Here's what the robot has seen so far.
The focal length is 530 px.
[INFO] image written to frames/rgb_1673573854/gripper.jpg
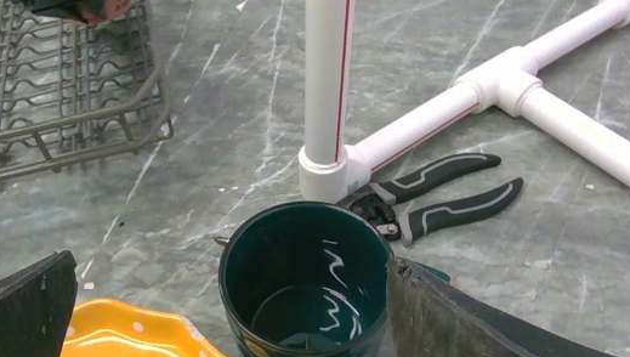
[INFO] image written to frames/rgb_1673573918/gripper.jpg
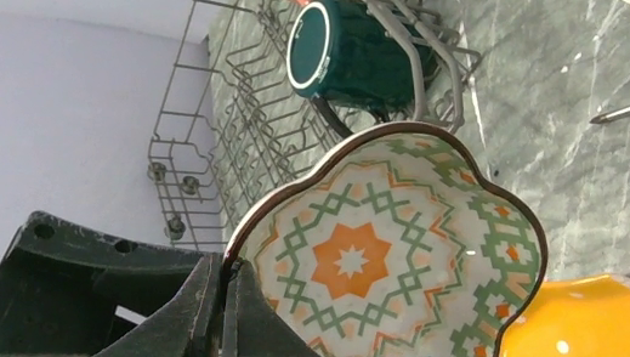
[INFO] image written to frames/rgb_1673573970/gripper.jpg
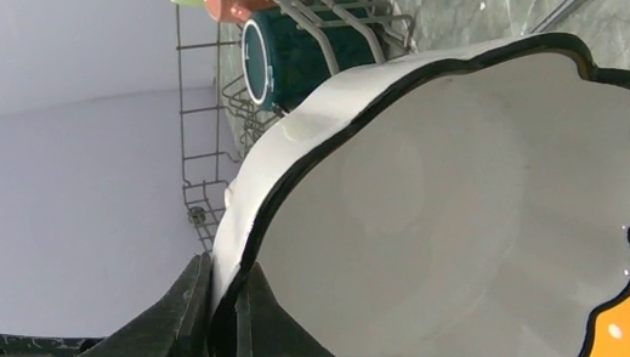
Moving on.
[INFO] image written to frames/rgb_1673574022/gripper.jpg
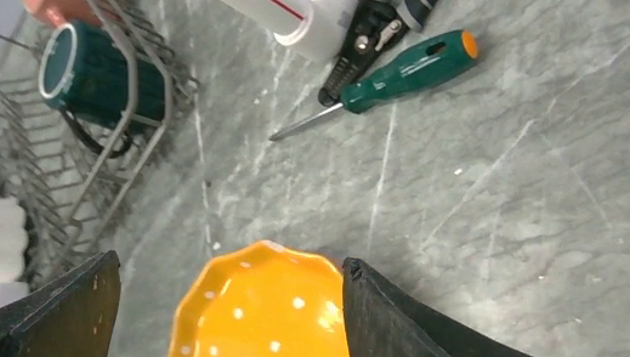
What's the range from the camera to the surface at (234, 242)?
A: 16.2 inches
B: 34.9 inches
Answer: A
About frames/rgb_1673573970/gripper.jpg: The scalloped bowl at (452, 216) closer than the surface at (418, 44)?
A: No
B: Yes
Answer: B
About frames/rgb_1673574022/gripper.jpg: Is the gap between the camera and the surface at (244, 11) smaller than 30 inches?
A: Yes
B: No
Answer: A
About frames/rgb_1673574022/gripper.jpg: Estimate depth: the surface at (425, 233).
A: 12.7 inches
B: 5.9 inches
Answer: A
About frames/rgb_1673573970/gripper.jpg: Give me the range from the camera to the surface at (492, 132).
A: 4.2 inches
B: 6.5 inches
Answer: B
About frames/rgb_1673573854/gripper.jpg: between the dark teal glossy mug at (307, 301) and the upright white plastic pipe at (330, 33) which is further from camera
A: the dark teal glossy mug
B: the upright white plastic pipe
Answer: A
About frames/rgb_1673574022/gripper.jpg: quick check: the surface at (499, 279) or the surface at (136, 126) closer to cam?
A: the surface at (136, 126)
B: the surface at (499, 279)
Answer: B
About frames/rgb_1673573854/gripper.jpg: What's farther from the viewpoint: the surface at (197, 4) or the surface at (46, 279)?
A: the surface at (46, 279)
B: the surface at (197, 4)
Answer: B
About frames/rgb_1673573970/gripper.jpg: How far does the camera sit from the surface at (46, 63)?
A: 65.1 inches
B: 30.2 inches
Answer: B
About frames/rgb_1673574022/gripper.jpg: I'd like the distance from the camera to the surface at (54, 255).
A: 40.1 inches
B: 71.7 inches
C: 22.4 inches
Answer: C
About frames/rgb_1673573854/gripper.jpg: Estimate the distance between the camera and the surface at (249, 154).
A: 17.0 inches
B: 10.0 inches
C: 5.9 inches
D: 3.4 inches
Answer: A
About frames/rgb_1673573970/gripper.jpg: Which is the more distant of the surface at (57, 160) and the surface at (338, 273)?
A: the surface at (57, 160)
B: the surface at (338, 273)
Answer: A
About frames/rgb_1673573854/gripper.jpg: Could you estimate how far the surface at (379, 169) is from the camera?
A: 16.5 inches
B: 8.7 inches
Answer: A
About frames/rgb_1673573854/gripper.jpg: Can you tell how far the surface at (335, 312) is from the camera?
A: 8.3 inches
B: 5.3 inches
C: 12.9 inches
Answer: C
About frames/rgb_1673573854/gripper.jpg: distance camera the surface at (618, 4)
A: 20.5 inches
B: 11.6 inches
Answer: A
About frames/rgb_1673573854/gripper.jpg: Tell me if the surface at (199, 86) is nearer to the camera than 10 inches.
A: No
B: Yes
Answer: A
